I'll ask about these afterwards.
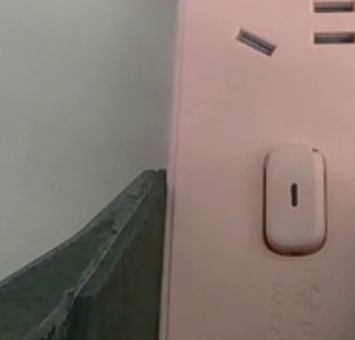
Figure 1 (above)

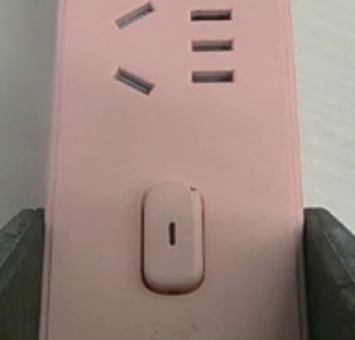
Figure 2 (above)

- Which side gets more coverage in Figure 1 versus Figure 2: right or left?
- Left.
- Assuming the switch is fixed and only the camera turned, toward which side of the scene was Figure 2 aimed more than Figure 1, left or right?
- Right.
